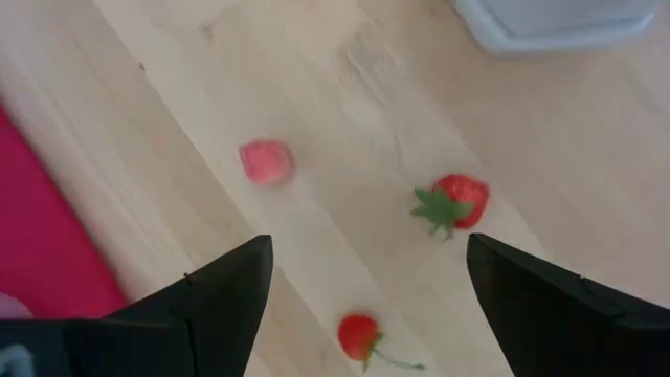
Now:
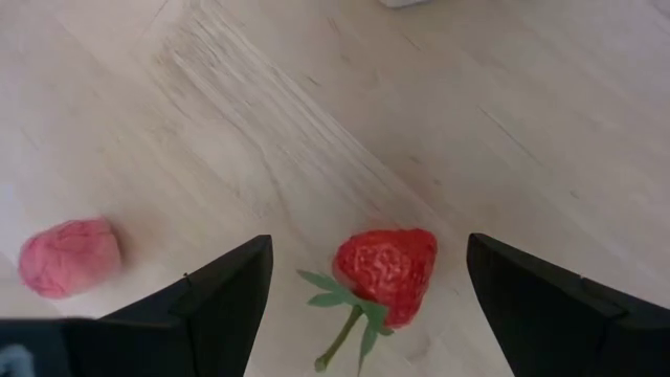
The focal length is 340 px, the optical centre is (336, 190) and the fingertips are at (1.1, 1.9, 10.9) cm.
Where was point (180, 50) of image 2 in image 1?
[353, 51]
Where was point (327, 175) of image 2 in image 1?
[429, 140]
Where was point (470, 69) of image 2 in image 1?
[525, 100]
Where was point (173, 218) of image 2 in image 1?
[326, 150]
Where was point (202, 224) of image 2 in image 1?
[344, 157]
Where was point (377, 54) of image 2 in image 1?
[474, 79]
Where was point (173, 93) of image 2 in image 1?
[343, 75]
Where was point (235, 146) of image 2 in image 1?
[375, 113]
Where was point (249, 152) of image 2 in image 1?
[384, 119]
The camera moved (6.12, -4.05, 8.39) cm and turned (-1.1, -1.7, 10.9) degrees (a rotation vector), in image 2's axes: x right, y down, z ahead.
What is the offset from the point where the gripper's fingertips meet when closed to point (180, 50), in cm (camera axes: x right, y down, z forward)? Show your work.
Match in image 1: (353, 51)
Lens distortion: small
Corrected for the turn = (353, 51) rotated by (1.1, 1.7, -10.9) degrees = (336, 42)
Parallax in x = 336 − 180 = 156 px
Pixels from centre = 336 − 336 = 0 px
Depth = (focal length × move right − pixels from centre × move ahead) ÷ parallax = (340 × 6.12 − 0 × 8.39) ÷ 156 = (2080.8 − 0) ÷ 156 = 2080.8 ÷ 156 = 13.3 cm
Right of the camera = (x − centre x) × depth ÷ focal length = (180 − 336) × 13.3 ÷ 340 = -6.1 cm
Down from the camera = (y − centre y) × depth ÷ focal length = (50 − 190) × 13.3 ÷ 340 = -5.5 cm
Offset = (right, down, depth) − fingertips = (-6.1, -5.5, 13.3) − (1.1, 1.9, 10.9) = (-7.2, -7.4, 2.4) cm
Between the fingers? no
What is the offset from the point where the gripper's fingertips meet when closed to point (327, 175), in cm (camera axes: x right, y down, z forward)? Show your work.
Match in image 1: (429, 140)
Lens distortion: small
Corrected for the turn = (429, 140) rotated by (1.1, 1.7, -10.9) degrees = (428, 115)
Parallax in x = 428 − 327 = 101 px
Pixels from centre = 428 − 336 = 92 px
Depth = (focal length × move right − pixels from centre × move ahead) ÷ parallax = (340 × 6.12 − 92 × 8.39) ÷ 101 = (2080.8 − 771.88) ÷ 101 = 1308.92 ÷ 101 = 13.0 cm
Right of the camera = (x − centre x) × depth ÷ focal length = (327 − 336) × 13.0 ÷ 340 = -0.3 cm
Down from the camera = (y − centre y) × depth ÷ focal length = (175 − 190) × 13.0 ÷ 340 = -0.6 cm
Offset = (right, down, depth) − fingertips = (-0.3, -0.6, 13.0) − (1.1, 1.9, 10.9) = (-1.4, -2.5, 2.1) cm
Between the fingers? no
